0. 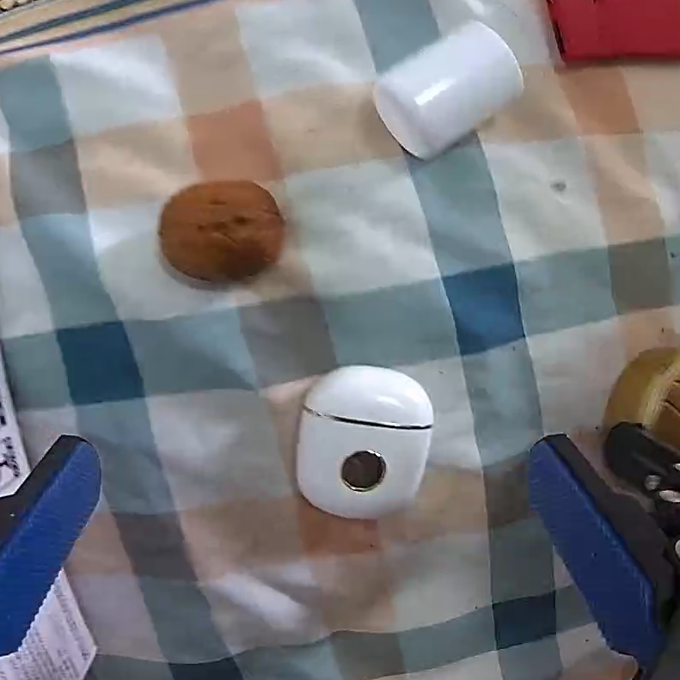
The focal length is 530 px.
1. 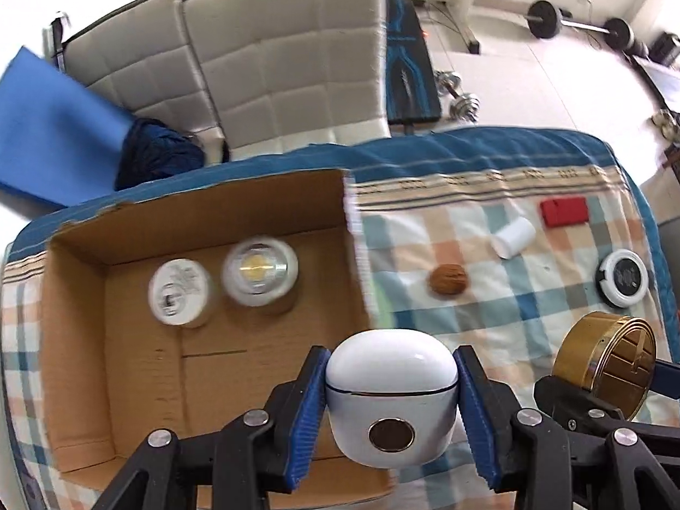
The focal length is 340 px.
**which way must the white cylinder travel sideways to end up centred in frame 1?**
Left.

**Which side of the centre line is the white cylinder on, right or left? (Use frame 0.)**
Right.

